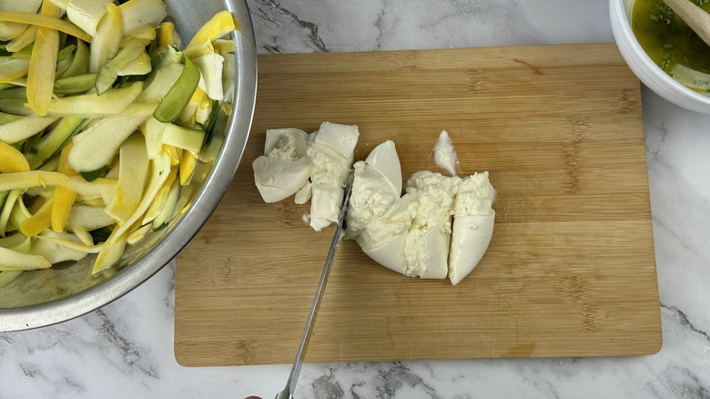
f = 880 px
Operator: Estimate the camera's range to the sliced zucchini at column 96, row 102. (in cm) Round it. Number only.
Robot: 60
Operator: Camera-to-point at column 299, row 258 range (cm)? Round it. Number only.
Robot: 69
Operator: Find the distance between the sliced zucchini at column 96, row 102 and the white cheese crumb at column 445, row 154. (in cm) Round it. Number only.
Robot: 26
Operator: What distance is the white cheese crumb at column 445, row 154 from the camera at (cm)? Round it. Number only.
Robot: 69
